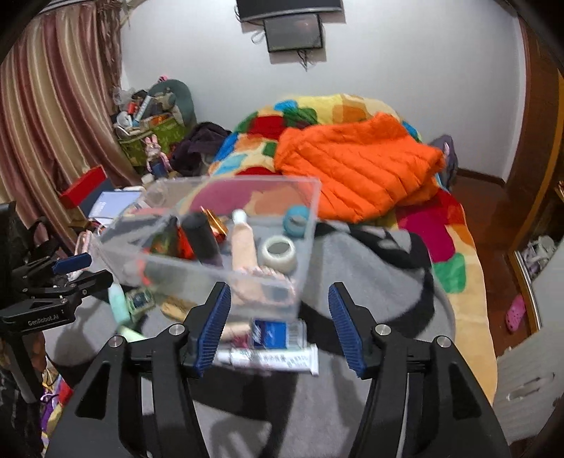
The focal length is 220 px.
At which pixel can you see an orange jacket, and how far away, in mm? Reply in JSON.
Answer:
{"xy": [359, 165], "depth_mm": 465}

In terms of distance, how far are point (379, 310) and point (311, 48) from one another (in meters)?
1.655

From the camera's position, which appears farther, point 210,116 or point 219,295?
point 210,116

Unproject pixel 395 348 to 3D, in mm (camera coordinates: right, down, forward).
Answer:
(41, 40, 60)

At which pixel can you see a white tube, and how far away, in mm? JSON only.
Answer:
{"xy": [271, 359], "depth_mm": 156}

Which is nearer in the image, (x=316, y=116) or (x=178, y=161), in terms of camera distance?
(x=316, y=116)

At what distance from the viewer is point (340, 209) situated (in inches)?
17.06

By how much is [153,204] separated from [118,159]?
1.768m

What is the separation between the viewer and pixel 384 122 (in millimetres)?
525

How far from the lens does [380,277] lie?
0.218 metres

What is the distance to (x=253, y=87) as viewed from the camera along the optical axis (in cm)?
144.3

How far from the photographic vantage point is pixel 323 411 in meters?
0.128

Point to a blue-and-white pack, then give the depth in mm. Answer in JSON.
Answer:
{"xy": [275, 333], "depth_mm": 171}

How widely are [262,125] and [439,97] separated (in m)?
1.496

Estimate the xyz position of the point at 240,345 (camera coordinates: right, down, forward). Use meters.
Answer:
(-0.032, 0.097, 0.170)

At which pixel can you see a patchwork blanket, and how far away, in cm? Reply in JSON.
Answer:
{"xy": [451, 246], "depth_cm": 38.3}

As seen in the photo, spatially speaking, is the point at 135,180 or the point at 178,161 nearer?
the point at 178,161

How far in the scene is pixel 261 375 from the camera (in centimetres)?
15.7

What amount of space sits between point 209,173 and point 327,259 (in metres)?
0.714

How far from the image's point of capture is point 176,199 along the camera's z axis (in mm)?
333

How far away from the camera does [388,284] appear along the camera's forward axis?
0.211 metres
